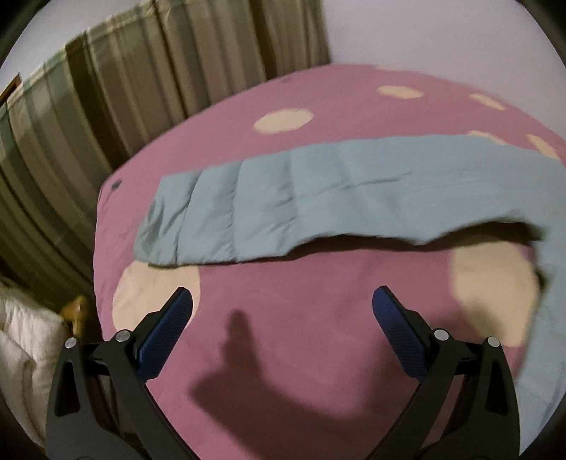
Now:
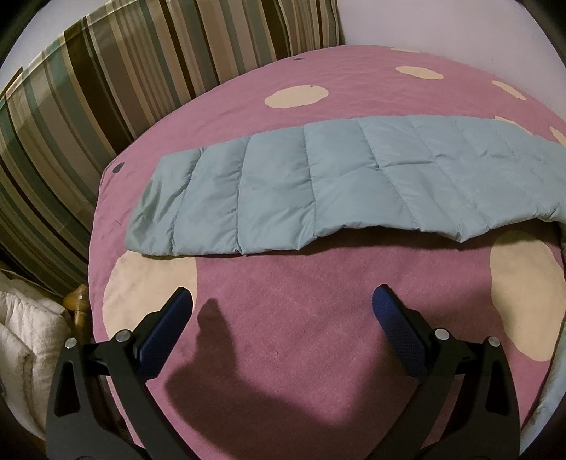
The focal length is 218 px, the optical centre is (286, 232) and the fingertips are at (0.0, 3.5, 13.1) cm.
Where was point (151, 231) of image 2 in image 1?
[158, 244]
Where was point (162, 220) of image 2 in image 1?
[167, 234]
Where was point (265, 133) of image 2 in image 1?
[256, 157]
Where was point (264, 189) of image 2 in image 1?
[255, 207]
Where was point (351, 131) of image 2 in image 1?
[328, 155]
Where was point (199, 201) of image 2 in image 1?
[200, 218]
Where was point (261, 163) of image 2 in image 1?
[253, 184]
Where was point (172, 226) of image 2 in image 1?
[176, 240]
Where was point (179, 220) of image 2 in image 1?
[182, 234]
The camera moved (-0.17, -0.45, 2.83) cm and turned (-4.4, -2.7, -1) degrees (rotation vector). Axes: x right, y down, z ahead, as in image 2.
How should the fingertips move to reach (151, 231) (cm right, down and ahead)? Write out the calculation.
In image 1: (158, 244)
Lens distortion: noticeable, but triangulation still works here
With the camera's turn undone = (158, 244) rotated by (4.4, 2.7, 1) degrees = (172, 225)
Parallax in x = 172 - 151 = 21 px
Pixels from centre = 172 - 286 = -114 px
Depth = (focal length · move right - pixels from centre · move ahead) / parallax = (218 · (-0.17) - (-114) · 2.83) / 21 = (-37.06 - (-322.62)) / 21 = 285.56 / 21 = 13.6 cm
Right of the camera ≈ -9.8 cm
Down from the camera ≈ -0.1 cm
From the fingertips = (right, down, depth) - fingertips = (-9.8, -0.1, 13.6) - (0.0, 3.5, 13.1) = (-9.8, -3.6, 0.5) cm
Is that point where the fingertips would close? no
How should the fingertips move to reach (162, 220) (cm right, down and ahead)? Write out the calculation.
In image 1: (167, 234)
Lens distortion: noticeable, but triangulation still works here
With the camera's turn undone = (167, 234) rotated by (4.4, 2.7, 1) degrees = (180, 215)
Parallax in x = 180 - 162 = 18 px
Pixels from centre = 180 - 286 = -106 px
Depth = (focal length · move right - pixels from centre · move ahead) / parallax = (218 · (-0.17) - (-106) · 2.83) / 18 = (-37.06 - (-299.98)) / 18 = 262.92 / 18 = 14.6 cm
Right of the camera ≈ -9.5 cm
Down from the camera ≈ -0.9 cm
From the fingertips = (right, down, depth) - fingertips = (-9.5, -0.9, 14.6) - (0.0, 3.5, 13.1) = (-9.5, -4.4, 1.5) cm
Is that point where the fingertips would close? no
